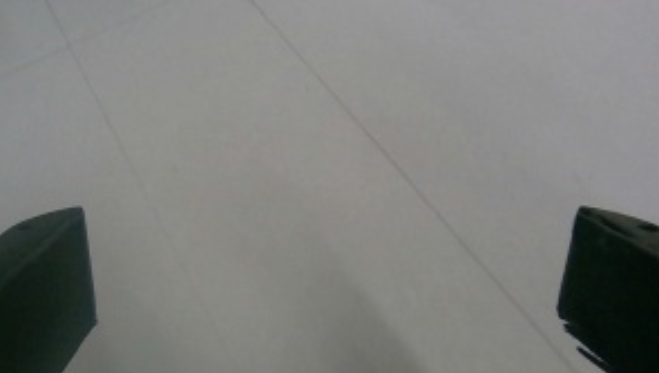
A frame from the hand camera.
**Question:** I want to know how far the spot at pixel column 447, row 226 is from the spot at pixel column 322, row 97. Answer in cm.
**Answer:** about 7.9 cm

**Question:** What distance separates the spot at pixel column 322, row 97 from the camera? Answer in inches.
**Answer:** about 8.5 in

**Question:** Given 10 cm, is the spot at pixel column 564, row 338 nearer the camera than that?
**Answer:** no

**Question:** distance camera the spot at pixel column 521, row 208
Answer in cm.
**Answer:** about 18.8 cm

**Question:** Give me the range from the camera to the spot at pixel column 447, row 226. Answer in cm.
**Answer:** about 18.5 cm

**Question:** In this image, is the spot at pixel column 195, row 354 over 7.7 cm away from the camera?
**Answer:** yes

